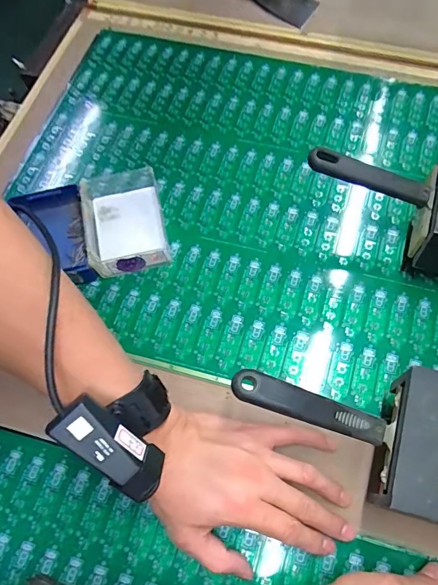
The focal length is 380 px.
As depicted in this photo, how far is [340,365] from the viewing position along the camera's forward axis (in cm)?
35.8

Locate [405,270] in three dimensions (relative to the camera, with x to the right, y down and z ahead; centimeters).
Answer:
(20.0, -2.2, 39.9)

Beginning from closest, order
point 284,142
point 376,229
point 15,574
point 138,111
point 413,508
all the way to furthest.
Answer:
point 413,508
point 15,574
point 376,229
point 284,142
point 138,111

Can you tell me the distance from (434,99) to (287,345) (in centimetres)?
37.8

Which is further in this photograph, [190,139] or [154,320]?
[190,139]

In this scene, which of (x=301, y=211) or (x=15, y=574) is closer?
(x=15, y=574)

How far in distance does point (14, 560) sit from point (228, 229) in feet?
1.226

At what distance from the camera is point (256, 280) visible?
41.6 cm

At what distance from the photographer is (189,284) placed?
42.1cm

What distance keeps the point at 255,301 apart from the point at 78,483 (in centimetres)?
24.0

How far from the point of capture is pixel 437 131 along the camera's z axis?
0.485 meters

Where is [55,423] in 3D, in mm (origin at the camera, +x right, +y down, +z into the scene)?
(-99, 82, 237)

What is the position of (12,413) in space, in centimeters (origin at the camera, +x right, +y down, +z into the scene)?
(-19.4, 11.8, 37.3)

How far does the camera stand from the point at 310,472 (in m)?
0.286

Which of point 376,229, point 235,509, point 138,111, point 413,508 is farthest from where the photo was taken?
point 138,111

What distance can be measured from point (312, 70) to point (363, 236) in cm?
26.3

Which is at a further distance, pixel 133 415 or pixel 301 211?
pixel 301 211

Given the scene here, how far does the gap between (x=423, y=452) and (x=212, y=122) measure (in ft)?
1.496

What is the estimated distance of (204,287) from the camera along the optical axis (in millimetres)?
417

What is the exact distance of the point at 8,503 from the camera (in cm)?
33.5

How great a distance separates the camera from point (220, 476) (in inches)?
10.93

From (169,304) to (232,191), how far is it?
0.159 m

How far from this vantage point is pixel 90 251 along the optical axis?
419 millimetres
